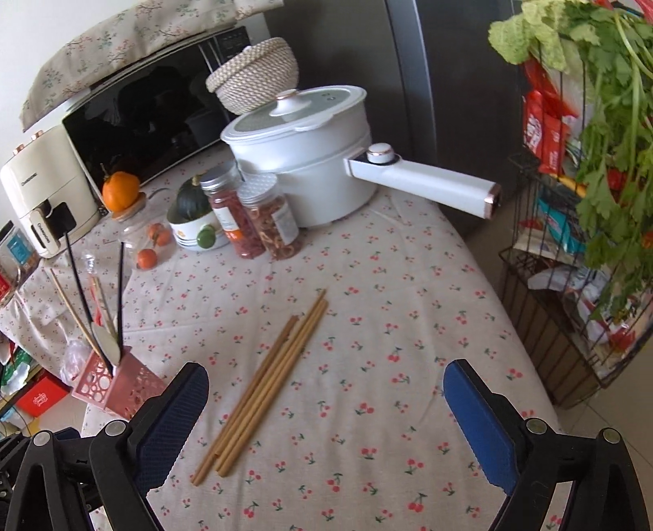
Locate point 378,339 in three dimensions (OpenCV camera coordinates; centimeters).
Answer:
(5.7, 7.2, 32.4)

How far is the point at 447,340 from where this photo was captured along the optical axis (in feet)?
0.98

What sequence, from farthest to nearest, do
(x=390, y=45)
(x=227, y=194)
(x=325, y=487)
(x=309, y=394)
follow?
(x=390, y=45) → (x=227, y=194) → (x=309, y=394) → (x=325, y=487)

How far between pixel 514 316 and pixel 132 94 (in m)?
0.90

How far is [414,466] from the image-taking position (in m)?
0.22

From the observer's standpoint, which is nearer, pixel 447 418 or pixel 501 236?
pixel 447 418

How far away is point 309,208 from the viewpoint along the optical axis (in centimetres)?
44.6

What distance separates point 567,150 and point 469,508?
0.39 m

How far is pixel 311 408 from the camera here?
0.28 m

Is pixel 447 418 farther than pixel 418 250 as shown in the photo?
No

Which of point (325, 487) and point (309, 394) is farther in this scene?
point (309, 394)

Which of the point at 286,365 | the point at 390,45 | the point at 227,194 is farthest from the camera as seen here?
the point at 390,45

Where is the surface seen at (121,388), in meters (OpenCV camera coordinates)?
(-0.213, 0.117, 0.239)

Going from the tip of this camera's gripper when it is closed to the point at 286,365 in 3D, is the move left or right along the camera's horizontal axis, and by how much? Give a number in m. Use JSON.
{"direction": "left", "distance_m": 0.047}

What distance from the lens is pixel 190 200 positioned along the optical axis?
0.48 meters

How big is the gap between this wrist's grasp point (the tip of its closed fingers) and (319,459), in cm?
17.8

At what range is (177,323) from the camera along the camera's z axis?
1.356 feet

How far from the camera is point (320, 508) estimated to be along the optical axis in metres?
0.21

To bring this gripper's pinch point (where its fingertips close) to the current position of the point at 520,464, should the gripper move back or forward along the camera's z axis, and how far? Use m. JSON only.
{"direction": "back", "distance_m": 0.076}

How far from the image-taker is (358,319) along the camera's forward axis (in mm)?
350

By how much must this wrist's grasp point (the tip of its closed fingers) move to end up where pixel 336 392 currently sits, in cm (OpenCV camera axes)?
(0.8, 8.4, 16.2)

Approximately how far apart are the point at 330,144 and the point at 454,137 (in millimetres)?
353

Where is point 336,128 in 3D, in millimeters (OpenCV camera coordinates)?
(11, -198, 371)

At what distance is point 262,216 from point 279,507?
35.2 centimetres

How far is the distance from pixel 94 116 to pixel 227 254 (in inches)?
17.22

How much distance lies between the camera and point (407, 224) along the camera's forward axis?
44.5 centimetres

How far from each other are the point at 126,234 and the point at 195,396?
1.753 feet
